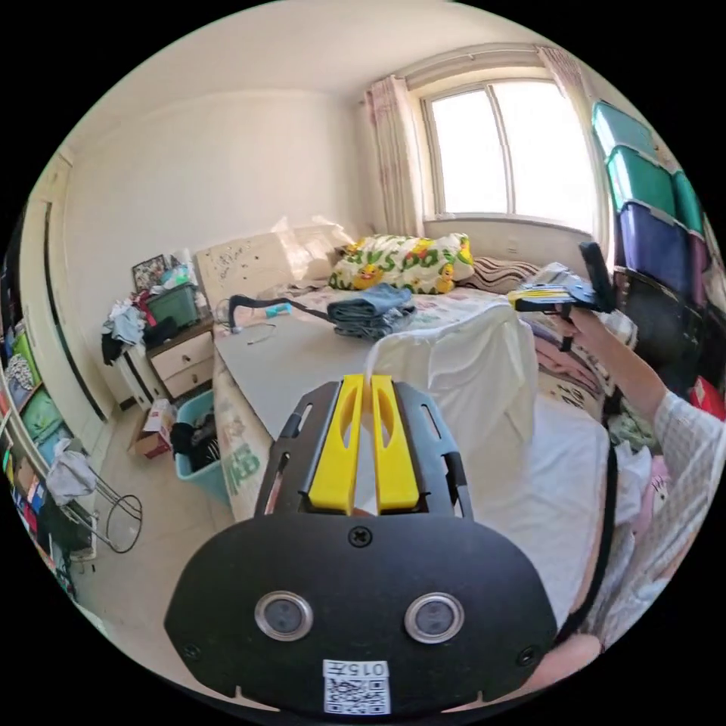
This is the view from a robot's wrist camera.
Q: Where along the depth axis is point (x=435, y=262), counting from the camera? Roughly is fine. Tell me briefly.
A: About 1.3m from the camera.
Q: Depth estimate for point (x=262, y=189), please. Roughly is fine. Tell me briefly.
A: Maybe 1.5m.
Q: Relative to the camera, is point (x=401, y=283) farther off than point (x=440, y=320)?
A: Yes.
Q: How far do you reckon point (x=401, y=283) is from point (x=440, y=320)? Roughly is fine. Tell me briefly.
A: Estimated: 0.6m.
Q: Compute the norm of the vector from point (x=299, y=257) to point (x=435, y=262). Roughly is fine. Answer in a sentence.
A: That's roughly 1.4m.
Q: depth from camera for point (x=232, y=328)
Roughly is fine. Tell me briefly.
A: Maybe 1.2m.
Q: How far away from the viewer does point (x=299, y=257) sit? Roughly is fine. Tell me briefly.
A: Roughly 2.0m.
